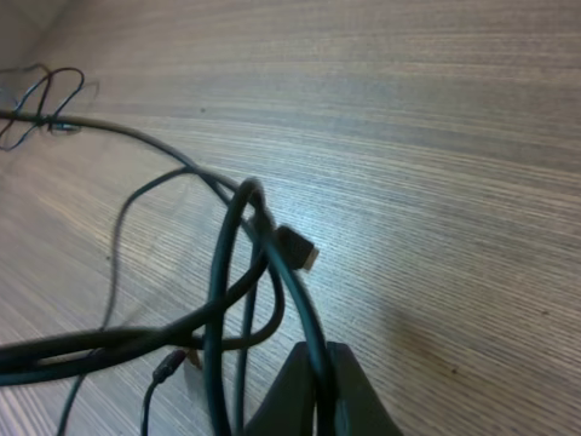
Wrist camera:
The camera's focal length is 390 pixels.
Q1. distance from camera to the spot at column 109, row 155? In centimeters, please.
A1. ~42.7 centimetres

Q2. depth of the spot at column 203, row 262 relative to the spot at column 556, row 207, how much more
In centimeters, please.
A2. ~10.9 centimetres

Q3. Which is the closer of the two, the spot at column 80, row 216 or the spot at column 154, row 310?
A3. The spot at column 154, row 310

